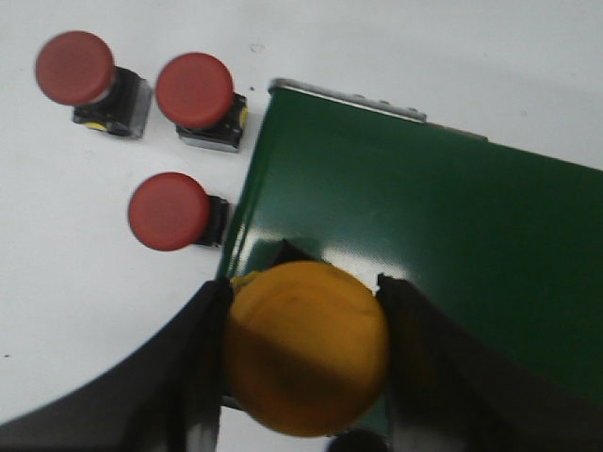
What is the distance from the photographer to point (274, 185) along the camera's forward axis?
0.227 meters

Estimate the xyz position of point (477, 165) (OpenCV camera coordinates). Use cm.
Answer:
(8.7, -2.0, 23.0)

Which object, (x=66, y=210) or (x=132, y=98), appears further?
(x=66, y=210)

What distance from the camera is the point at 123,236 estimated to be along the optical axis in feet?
0.954

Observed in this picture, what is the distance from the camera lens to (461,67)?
1.007 ft

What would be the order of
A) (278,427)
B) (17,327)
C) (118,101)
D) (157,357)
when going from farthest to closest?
(17,327)
(118,101)
(278,427)
(157,357)

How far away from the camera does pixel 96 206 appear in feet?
0.959

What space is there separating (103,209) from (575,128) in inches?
12.11

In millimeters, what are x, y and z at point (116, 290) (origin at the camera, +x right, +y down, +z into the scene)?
(-115, 53, 287)

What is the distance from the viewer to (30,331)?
11.12 inches

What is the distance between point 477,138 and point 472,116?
0.079 meters

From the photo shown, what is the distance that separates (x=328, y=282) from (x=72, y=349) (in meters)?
0.235

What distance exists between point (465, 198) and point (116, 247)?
208mm

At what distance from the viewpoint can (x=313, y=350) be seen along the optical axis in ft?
0.340

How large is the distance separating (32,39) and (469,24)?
0.946 ft

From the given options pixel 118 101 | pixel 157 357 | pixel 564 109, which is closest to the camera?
pixel 157 357

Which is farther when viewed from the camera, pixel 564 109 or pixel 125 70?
pixel 564 109

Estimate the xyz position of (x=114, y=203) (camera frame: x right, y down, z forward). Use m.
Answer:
(-0.119, -0.001, 0.293)

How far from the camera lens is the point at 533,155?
23.1 cm

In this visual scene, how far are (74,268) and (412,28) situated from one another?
0.266 metres

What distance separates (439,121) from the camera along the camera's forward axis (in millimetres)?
302

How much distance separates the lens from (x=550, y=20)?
313 millimetres

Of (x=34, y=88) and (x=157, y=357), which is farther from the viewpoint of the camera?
(x=34, y=88)
